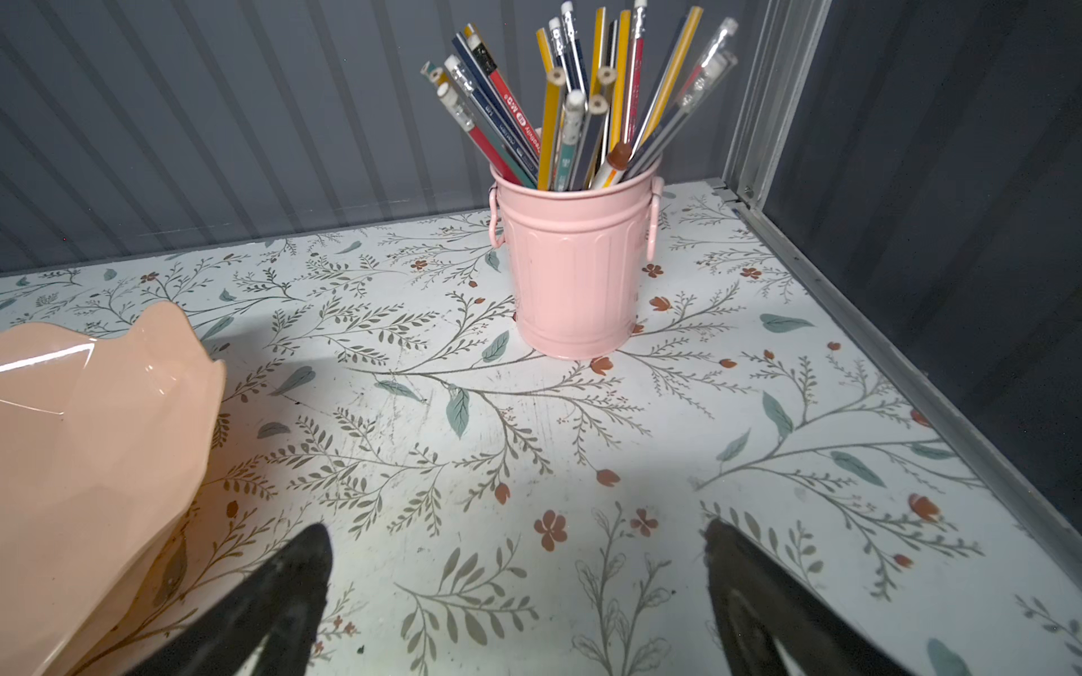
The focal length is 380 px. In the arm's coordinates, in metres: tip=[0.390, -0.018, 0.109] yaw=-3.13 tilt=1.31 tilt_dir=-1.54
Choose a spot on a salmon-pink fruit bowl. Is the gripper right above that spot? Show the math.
Salmon-pink fruit bowl: pixel (107, 407)
Going straight down, the gripper lands at: (537, 641)
Gap right in the image ≈ -0.272 m
Gap up in the image ≈ 0.116 m
Image right, in the arm's axes = (cos(yaw), sin(yaw)) = (cos(-3.13), sin(-3.13)) = (-1.000, -0.012)
Image up, in the arm's axes = (-sin(yaw), cos(yaw)) = (0.012, -1.000)
Move = gap right * image right + gap up * image up = -0.272 * (-1.000, -0.012) + 0.116 * (0.012, -1.000) = (0.273, -0.113) m
Target = tip + move = (0.390, -0.018) + (0.273, -0.113) = (0.663, -0.131) m
Distance to move = sqrt(0.273^2 + (-0.113)^2) = 0.295 m
Lined up (within 0.02 m)? 0.295 >= 0.02, so no
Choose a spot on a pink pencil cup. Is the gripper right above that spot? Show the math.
Pink pencil cup: pixel (580, 238)
Going straight down, the gripper lands at: (537, 641)
Gap right in the image ≈ 0.033 m
Gap up in the image ≈ 0.140 m
Image right, in the arm's axes = (cos(yaw), sin(yaw)) = (cos(-3.13), sin(-3.13)) = (-1.000, -0.012)
Image up, in the arm's axes = (-sin(yaw), cos(yaw)) = (0.012, -1.000)
Move = gap right * image right + gap up * image up = 0.033 * (-1.000, -0.012) + 0.140 * (0.012, -1.000) = (-0.031, -0.140) m
Target = tip + move = (0.390, -0.018) + (-0.031, -0.140) = (0.359, -0.158) m
Distance to move = sqrt((-0.031)^2 + (-0.140)^2) = 0.143 m
Lined up (within 0.02 m)? 0.143 >= 0.02, so no
